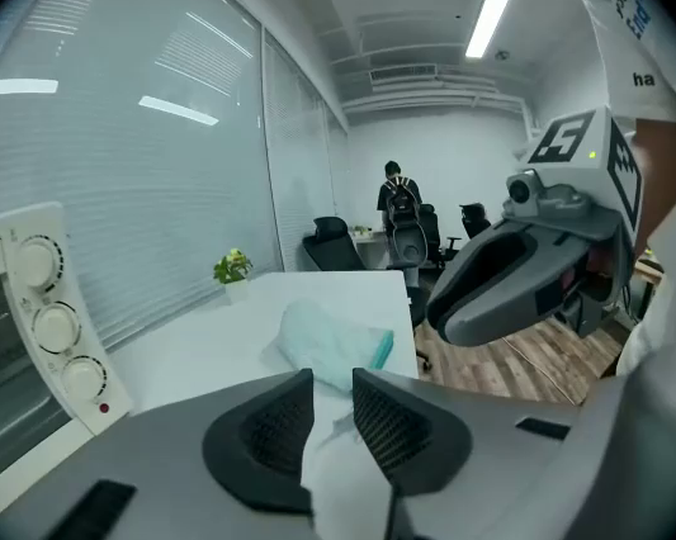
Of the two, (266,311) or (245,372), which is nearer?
(245,372)

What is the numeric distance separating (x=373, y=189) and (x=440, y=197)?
40.82 inches

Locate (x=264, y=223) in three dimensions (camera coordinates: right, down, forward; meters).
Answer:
(-0.344, -0.220, 0.855)

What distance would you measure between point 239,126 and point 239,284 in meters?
0.69

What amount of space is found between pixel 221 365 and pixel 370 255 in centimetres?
274.7

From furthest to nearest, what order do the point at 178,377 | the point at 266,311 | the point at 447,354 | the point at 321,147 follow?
1. the point at 321,147
2. the point at 447,354
3. the point at 266,311
4. the point at 178,377

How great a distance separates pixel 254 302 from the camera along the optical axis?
0.50 m

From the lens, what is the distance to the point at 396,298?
45.5cm

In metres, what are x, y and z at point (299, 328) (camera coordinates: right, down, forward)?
(-0.057, 0.089, 0.276)

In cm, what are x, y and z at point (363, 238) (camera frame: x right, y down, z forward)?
(33.1, -40.8, 247.8)

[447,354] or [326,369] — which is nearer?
[326,369]

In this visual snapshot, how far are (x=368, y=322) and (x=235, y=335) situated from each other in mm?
268

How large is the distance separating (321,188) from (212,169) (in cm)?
109.6

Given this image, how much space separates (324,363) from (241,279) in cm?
38.7

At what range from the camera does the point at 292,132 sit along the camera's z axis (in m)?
1.09

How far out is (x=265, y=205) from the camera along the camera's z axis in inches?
33.87

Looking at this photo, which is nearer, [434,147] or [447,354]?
[447,354]

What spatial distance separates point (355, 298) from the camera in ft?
1.57

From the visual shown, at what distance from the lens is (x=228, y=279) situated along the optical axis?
19.03 inches

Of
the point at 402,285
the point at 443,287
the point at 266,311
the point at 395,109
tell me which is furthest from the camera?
the point at 395,109

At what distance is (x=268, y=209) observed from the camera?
2.887ft

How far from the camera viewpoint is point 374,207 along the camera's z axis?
2.88 m

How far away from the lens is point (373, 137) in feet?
8.74
